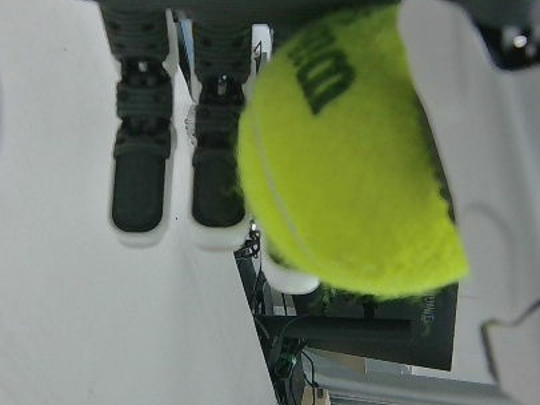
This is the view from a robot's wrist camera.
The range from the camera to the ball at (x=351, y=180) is 10.1 centimetres.
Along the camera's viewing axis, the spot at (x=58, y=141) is 45.1 centimetres out.
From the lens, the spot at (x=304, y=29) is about 10.8 centimetres away.
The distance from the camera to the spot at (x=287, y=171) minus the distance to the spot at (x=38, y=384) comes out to -33.8 centimetres.
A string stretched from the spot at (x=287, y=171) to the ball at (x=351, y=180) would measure 1.1 centimetres.
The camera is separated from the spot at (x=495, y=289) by 8.4 centimetres.
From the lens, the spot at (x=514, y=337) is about 8.5 centimetres away.
